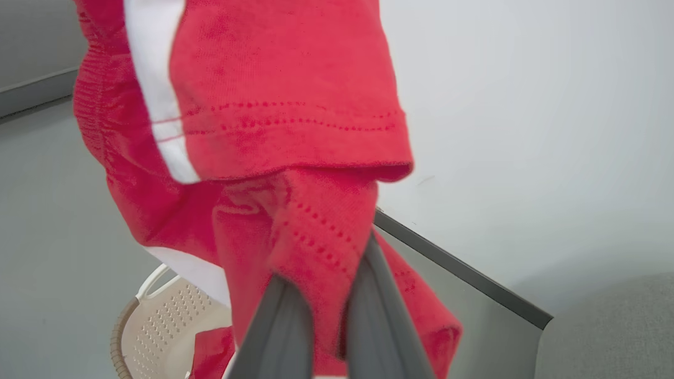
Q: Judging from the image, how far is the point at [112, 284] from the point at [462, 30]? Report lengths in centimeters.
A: Approximately 66.9 cm.
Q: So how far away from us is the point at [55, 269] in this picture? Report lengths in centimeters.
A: Approximately 47.3 cm.
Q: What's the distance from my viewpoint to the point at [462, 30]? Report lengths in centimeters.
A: Approximately 44.7 cm.
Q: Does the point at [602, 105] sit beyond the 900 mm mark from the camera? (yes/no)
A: No.
